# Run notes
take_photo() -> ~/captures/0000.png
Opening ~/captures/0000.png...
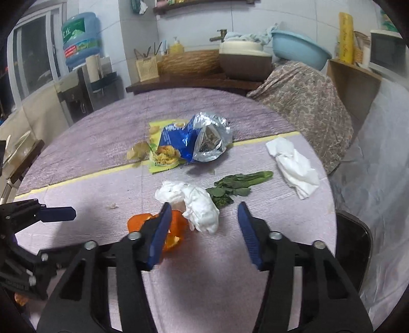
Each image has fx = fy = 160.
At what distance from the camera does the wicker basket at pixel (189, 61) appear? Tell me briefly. Approximately 65.3 centimeters.
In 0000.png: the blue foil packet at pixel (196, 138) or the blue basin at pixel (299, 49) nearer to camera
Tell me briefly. The blue foil packet, it seems.
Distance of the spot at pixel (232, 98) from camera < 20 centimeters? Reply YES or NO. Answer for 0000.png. NO
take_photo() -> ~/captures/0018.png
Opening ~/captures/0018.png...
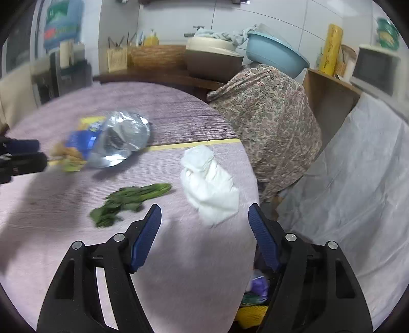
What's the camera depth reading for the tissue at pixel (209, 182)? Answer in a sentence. Its depth is about 16.4 centimeters.
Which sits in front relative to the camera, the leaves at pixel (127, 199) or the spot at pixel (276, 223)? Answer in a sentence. The spot at pixel (276, 223) is closer.
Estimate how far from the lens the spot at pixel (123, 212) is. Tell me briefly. 14.6 centimeters or so.
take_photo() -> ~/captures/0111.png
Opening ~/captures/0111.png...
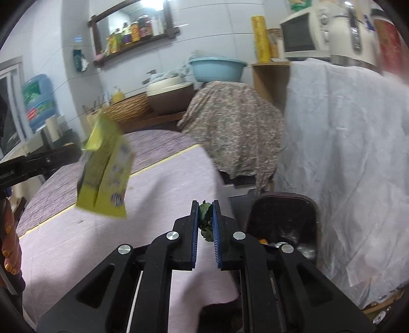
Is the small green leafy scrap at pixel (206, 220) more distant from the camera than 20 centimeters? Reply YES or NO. NO
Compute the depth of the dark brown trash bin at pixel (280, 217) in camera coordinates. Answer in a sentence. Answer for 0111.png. The dark brown trash bin at pixel (280, 217) sits about 45.9 centimeters away.
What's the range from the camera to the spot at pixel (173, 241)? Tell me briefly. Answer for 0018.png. Close to 13.5 centimeters.
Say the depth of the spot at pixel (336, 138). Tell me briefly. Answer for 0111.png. About 30.3 centimeters.
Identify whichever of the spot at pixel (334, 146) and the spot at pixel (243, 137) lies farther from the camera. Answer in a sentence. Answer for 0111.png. That's the spot at pixel (243, 137).
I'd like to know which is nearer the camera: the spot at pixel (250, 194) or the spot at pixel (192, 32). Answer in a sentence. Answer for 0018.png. It's the spot at pixel (250, 194).
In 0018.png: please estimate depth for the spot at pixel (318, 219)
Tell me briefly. Around 39.9 centimeters.
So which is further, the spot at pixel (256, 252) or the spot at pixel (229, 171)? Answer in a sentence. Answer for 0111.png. The spot at pixel (229, 171) is farther.
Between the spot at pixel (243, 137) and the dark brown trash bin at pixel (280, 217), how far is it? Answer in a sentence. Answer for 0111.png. That's roughly 49.1 centimeters.
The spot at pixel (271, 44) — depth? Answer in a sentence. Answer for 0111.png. I'd say 73.4 centimeters.
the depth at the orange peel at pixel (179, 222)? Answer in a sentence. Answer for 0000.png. The orange peel at pixel (179, 222) sits about 13.6 centimeters away.
